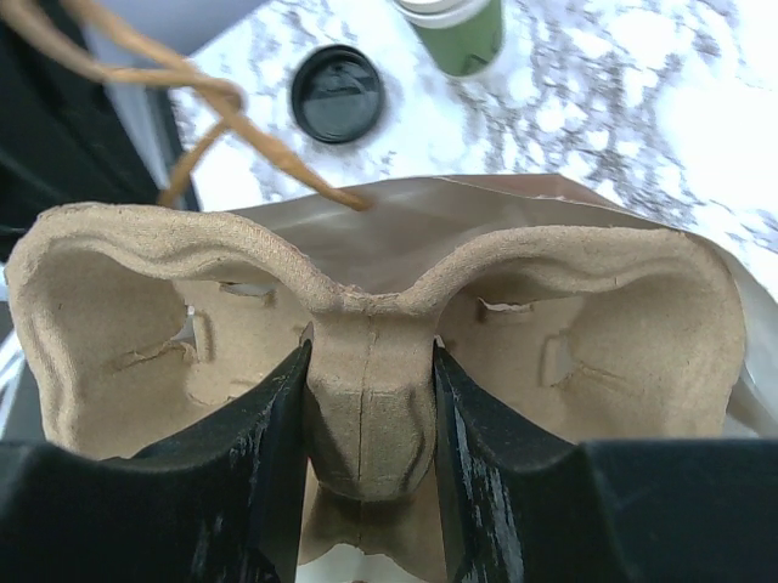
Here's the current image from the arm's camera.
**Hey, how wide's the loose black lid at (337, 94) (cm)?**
9.6 cm

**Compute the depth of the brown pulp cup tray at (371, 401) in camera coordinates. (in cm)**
11.4 cm

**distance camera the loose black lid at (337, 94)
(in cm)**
46.6 cm

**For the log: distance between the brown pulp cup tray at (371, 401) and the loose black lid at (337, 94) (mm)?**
419 mm

